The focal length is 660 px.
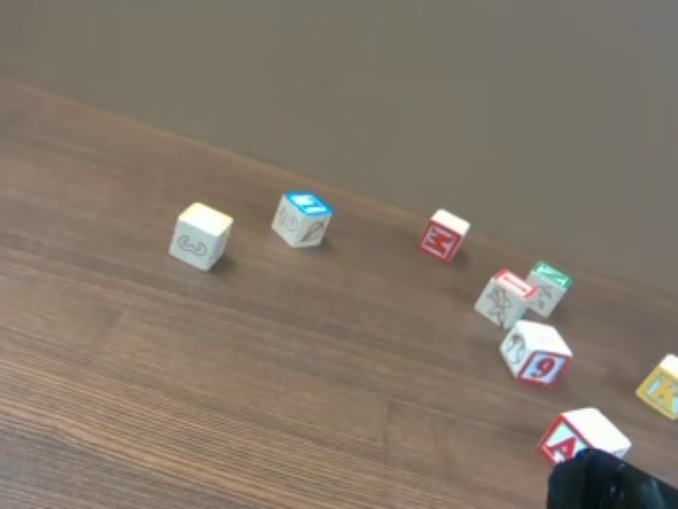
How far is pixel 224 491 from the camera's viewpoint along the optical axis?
0.29 meters

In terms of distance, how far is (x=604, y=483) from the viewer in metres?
0.09

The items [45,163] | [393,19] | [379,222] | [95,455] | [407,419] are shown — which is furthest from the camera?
[379,222]

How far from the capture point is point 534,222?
651 mm

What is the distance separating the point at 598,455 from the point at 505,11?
1.716 feet

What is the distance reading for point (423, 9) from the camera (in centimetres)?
55.4

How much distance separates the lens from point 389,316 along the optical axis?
1.534ft

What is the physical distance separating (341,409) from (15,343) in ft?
0.59

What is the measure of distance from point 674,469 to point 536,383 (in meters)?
0.10

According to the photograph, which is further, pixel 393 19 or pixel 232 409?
pixel 393 19

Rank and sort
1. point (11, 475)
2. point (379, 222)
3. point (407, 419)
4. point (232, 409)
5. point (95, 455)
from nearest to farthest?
point (11, 475)
point (95, 455)
point (232, 409)
point (407, 419)
point (379, 222)

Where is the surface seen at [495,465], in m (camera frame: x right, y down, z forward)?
(0.086, 0.118, 0.378)

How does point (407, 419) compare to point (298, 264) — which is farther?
point (298, 264)

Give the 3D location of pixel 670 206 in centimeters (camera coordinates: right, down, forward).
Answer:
(30.2, -4.4, 64.1)

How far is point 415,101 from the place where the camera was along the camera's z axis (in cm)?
59.3

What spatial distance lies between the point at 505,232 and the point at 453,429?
1.007 ft

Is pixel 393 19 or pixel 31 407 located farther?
pixel 393 19

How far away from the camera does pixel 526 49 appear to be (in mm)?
570

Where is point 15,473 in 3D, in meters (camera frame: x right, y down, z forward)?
(-0.135, 0.092, 0.257)

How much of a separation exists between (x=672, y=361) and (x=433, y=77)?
290 mm

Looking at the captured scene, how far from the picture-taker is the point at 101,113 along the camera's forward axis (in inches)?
23.10

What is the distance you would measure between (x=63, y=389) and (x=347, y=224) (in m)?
0.31

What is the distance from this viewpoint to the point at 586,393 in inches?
18.84
